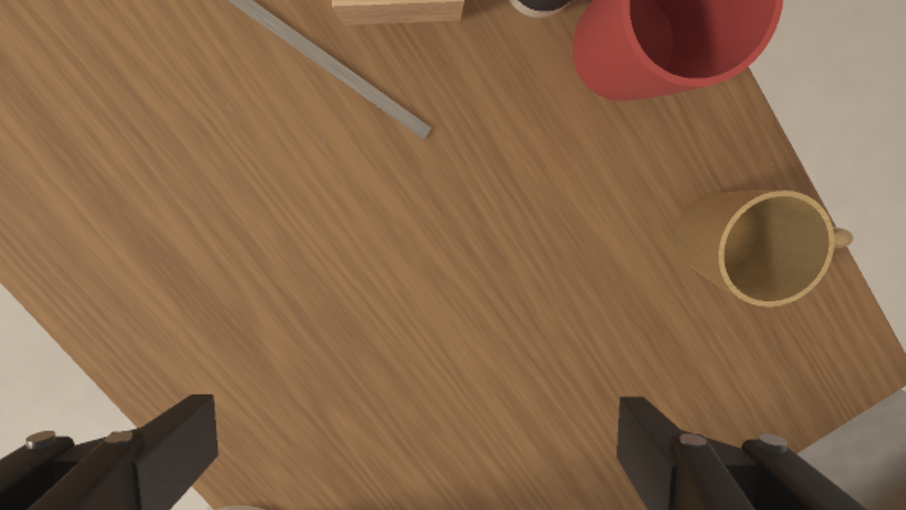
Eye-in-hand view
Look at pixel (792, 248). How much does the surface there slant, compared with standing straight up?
~5 degrees
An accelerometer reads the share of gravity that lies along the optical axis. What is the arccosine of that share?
~11 degrees
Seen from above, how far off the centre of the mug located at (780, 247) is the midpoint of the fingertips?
~0.209 metres
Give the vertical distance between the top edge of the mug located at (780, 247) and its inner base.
~0.062 metres
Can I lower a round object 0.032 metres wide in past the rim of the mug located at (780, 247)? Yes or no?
Yes
